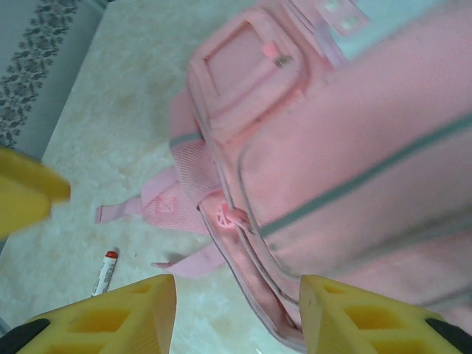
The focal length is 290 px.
pointing at the grey trim strip at (x=461, y=125): required horizontal and vertical move
Round it.
14cm to the right, 3cm up
State the lateral offset of the white marker at (x=110, y=258) with respect to the gripper tips. Round it.
17cm to the left
I need the approach-axis distance from the fingertips to the strap at (x=207, y=259). Round it.
~18cm
The strap at (x=207, y=259), relative to the gripper: left side or right side?
Left
How far should the end effector advance along its axis to be level with the grey trim strip at (x=461, y=125)? Round it.
~11cm
By how much should the gripper move forward to bring its tips level with the white marker at (x=110, y=258)? Round it.
~25cm
